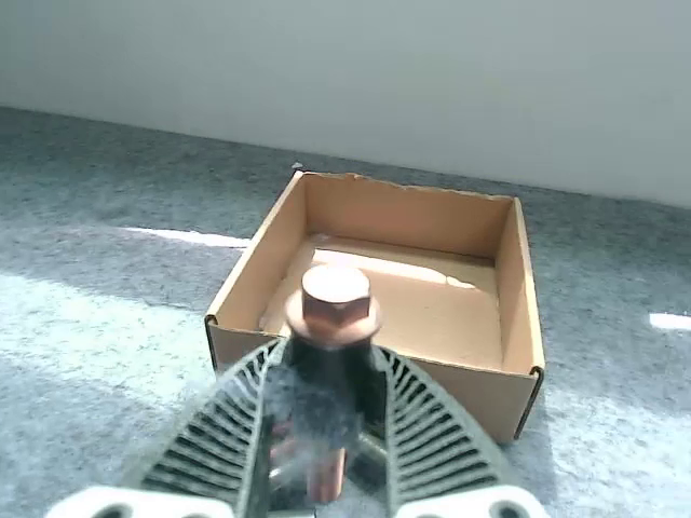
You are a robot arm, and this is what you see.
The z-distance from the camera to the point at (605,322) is 0.306 m.
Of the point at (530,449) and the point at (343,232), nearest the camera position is the point at (530,449).
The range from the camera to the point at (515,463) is 0.227 m.
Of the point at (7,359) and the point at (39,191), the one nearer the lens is the point at (7,359).
